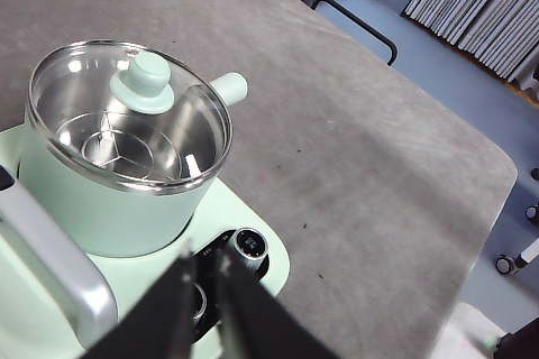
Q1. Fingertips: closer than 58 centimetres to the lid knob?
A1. yes

